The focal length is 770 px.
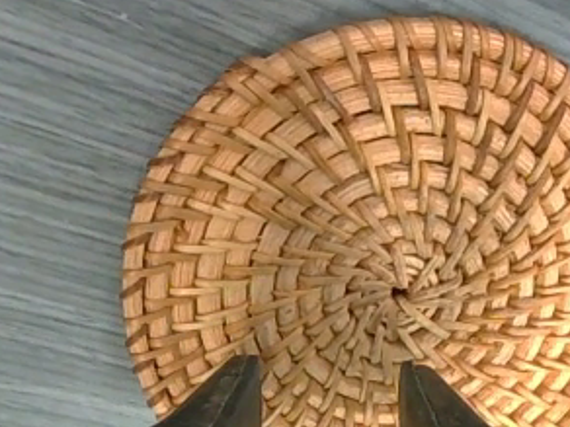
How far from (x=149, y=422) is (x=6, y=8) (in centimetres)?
8.2

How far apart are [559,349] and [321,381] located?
1.95 inches

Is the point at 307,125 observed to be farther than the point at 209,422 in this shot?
Yes

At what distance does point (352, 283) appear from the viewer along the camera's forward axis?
0.478 feet

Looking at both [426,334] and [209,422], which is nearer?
[209,422]

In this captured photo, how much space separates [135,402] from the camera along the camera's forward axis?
155 mm

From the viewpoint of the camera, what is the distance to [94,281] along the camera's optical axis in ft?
0.481

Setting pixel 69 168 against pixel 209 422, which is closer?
pixel 209 422

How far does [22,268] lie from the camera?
0.145 meters

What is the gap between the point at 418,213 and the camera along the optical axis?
0.468ft

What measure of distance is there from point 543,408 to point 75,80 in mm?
112

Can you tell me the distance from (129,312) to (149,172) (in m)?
0.026

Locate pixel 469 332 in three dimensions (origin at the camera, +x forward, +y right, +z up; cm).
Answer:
(15.0, 3.7, -2.4)

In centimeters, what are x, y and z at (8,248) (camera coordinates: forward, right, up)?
(14.3, -5.0, -0.7)

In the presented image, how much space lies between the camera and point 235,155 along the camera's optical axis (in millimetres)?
137

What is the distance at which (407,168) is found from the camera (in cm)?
14.0

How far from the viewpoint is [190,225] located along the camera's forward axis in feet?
0.456

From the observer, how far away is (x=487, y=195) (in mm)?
142

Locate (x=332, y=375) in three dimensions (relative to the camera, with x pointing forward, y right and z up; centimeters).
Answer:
(15.1, 1.0, -3.2)

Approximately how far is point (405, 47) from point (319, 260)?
0.135 ft
